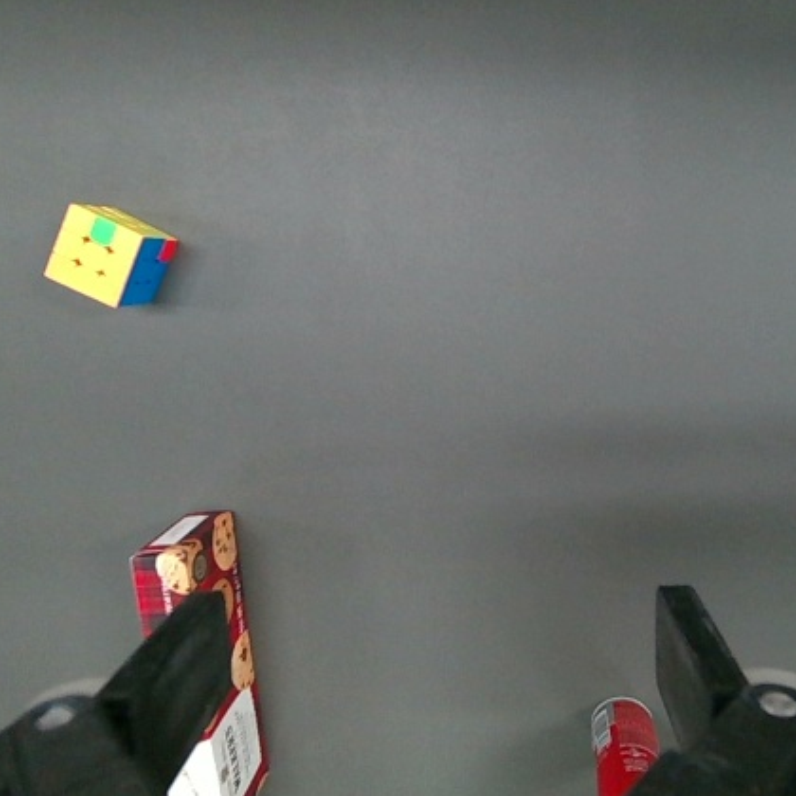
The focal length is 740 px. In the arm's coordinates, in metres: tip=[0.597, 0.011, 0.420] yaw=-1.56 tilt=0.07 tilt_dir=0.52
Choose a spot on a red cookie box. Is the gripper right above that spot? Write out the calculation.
Red cookie box: at (192, 558)
Where the gripper would land: (490, 365)
Error right in the picture ≈ -0.214 m
Error up in the picture ≈ -0.131 m
Picture right, in the arm's axes = (cos(yaw), sin(yaw)) = (cos(-1.56), sin(-1.56)) = (0.011, -1.000)
Picture up, in the arm's axes = (-sin(yaw), cos(yaw)) = (1.000, 0.011)
Move = error right × picture right + error up × picture up = -0.214 × (0.011, -1.000) + (-0.131) × (1.000, 0.011) = (-0.133, 0.213) m
New position = tip + move = (0.597, 0.011) + (-0.133, 0.213) = (0.464, 0.224) m
Length of the move = √((-0.133)² + 0.213²) = 0.251 m
Lined up (within 0.02 m)? 0.251 ≥ 0.02, so no
